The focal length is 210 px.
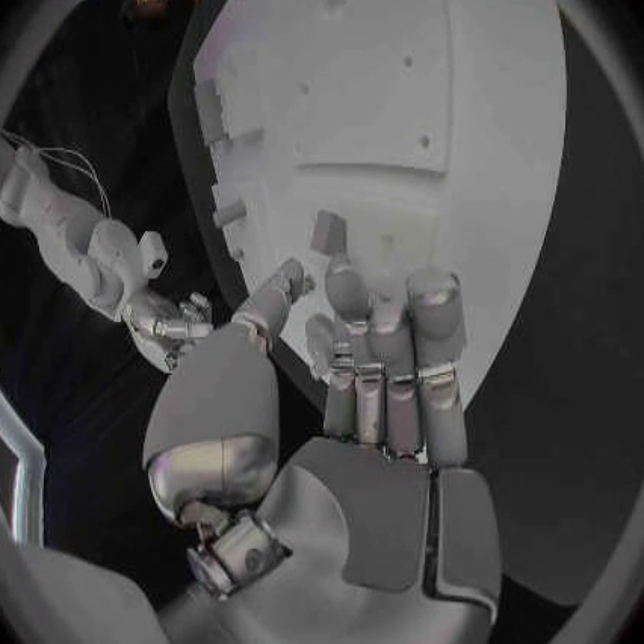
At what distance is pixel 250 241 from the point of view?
0.242m

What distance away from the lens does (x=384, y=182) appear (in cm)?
10.3

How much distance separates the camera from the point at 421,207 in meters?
0.095

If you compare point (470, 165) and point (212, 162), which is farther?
point (212, 162)

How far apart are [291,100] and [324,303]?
0.145 meters

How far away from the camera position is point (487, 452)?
0.125m

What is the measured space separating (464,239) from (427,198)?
0.026 m

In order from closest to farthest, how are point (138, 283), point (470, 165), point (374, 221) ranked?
point (470, 165) → point (374, 221) → point (138, 283)

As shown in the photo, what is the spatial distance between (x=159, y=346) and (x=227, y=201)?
17.6 cm

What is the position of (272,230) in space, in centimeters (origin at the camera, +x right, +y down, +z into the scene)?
(-5.3, -7.9, 20.8)

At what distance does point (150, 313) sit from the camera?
0.188 m

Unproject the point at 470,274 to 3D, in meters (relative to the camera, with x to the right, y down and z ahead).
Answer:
(0.078, -0.020, 0.089)

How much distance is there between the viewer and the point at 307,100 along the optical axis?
3.98 inches

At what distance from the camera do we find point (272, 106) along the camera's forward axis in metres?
0.128

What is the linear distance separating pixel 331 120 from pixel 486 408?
0.185 m

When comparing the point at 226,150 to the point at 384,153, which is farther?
the point at 226,150

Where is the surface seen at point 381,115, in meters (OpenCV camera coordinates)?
(0.030, -0.081, 0.079)

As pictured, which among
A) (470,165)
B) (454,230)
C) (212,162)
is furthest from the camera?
(212,162)

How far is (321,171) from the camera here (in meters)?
0.131

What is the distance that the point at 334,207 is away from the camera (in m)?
0.128

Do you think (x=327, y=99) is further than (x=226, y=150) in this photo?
No

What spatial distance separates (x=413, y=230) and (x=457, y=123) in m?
0.049

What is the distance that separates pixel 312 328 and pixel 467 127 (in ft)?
0.617
